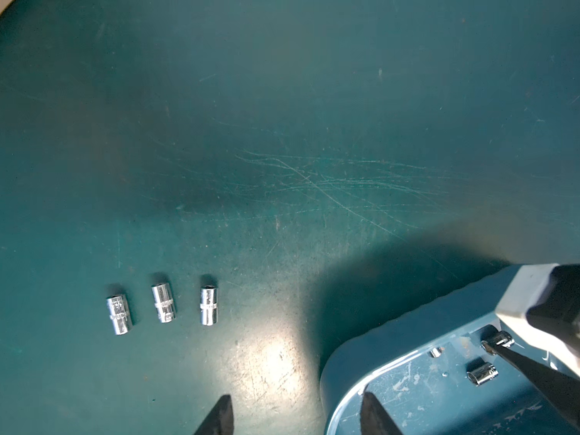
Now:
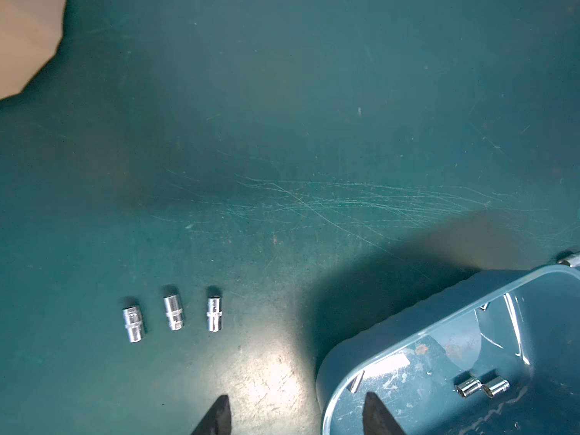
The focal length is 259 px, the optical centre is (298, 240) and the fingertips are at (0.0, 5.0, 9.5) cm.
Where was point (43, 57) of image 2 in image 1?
out of view
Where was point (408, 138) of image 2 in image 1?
[436, 107]
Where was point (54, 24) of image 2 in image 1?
out of view
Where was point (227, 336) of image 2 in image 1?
[223, 329]
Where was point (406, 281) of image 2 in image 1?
[425, 274]
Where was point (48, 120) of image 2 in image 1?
[15, 78]
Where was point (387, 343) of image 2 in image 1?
[401, 346]
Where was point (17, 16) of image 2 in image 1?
out of view
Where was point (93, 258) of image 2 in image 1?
[73, 240]
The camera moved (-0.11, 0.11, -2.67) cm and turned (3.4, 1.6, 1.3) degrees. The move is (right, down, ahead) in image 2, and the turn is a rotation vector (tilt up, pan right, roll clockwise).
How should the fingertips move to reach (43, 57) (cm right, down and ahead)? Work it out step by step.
Same point in image 1: out of view, so can't triangulate
Estimated depth ≈ 17.4 cm
Right of the camera ≈ -17.1 cm
Down from the camera ≈ -11.6 cm
From the fingertips = (right, down, depth) - fingertips = (-17.1, -11.6, 17.4) - (0.0, 5.0, 9.5) = (-17.1, -16.6, 7.9) cm
If I closed now, would that point be between the fingertips? no
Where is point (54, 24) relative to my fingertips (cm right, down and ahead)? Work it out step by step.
Same point in image 1: out of view, so can't triangulate
Estimated depth ≈ 17.3 cm
Right of the camera ≈ -16.2 cm
Down from the camera ≈ -13.5 cm
From the fingertips = (right, down, depth) - fingertips = (-16.2, -13.5, 17.3) - (0.0, 5.0, 9.5) = (-16.2, -18.5, 7.8) cm
If I closed now, would that point be between the fingertips? no
